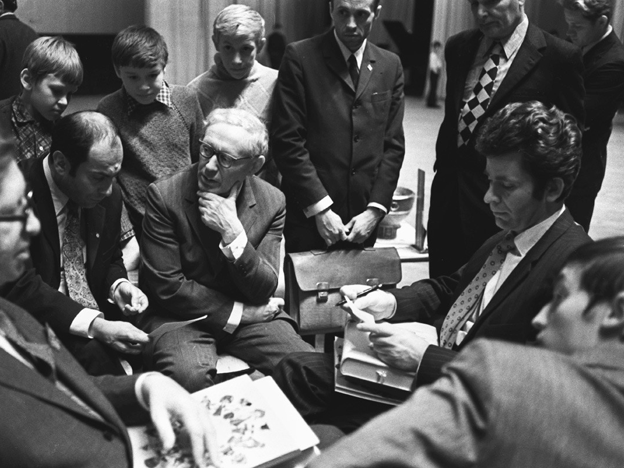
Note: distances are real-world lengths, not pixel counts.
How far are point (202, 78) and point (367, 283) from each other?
136cm

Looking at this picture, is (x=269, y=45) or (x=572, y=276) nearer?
(x=572, y=276)

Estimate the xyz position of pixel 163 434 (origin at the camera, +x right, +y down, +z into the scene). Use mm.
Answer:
(-297, 404, 1378)

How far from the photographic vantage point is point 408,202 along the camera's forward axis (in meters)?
4.97

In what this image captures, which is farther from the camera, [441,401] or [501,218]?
[501,218]

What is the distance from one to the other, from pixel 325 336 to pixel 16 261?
2.14 metres

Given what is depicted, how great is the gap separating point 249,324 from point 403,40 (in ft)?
33.9

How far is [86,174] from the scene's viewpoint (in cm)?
240

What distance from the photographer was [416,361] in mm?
1971

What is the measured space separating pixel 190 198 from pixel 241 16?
3.52 ft

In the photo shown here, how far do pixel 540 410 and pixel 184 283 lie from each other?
184 centimetres

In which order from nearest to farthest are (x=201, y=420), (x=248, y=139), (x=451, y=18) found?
(x=201, y=420) < (x=248, y=139) < (x=451, y=18)

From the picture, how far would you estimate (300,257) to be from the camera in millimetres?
2953

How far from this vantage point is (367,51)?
336cm

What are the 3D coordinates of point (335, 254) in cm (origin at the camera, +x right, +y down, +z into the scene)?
(10, 9, 301)

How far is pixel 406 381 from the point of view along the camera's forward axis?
1989 millimetres

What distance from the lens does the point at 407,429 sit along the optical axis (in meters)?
1.01

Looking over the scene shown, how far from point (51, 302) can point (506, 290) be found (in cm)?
151

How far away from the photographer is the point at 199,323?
2647mm

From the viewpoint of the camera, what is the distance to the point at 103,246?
260 cm

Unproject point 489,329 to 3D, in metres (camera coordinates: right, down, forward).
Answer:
(0.51, 0.27, 2.00)

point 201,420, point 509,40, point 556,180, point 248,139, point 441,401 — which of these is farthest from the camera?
point 509,40

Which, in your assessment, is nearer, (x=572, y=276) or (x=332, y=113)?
(x=572, y=276)
